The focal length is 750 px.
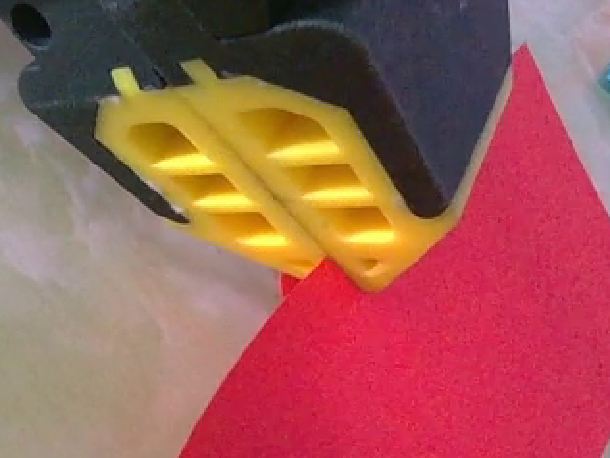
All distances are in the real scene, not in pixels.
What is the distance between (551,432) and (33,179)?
13.8 cm

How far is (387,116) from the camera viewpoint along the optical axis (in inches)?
3.40

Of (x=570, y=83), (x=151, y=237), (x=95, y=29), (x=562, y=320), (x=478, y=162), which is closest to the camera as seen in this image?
(x=95, y=29)

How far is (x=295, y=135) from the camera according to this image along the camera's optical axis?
0.320 ft

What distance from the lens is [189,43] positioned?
0.08 m

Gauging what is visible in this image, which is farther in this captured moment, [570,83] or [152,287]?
[570,83]

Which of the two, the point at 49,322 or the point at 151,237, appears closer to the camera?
the point at 49,322

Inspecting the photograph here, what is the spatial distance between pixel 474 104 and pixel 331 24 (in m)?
0.04

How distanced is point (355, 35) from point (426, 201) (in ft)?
0.10

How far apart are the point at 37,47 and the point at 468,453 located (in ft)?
0.40

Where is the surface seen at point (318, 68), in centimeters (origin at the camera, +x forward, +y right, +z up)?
(8.1, 0.1, 1.7)

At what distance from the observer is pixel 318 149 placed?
3.77 inches

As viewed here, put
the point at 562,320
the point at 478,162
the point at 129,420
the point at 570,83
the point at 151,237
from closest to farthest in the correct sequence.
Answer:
the point at 478,162 → the point at 129,420 → the point at 151,237 → the point at 562,320 → the point at 570,83

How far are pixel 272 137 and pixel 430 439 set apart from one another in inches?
3.45

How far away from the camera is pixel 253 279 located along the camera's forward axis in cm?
16.8

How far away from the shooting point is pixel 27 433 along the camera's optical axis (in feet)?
0.41

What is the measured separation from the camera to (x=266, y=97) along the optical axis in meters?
0.09

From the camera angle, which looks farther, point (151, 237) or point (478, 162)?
point (151, 237)

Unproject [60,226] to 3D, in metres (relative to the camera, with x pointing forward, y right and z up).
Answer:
(0.148, -0.049, 0.001)

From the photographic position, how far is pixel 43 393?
0.13 m

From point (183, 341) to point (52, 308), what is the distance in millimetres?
28

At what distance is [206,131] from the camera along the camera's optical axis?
97mm

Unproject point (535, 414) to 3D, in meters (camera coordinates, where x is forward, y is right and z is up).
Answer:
(0.188, 0.056, -0.046)
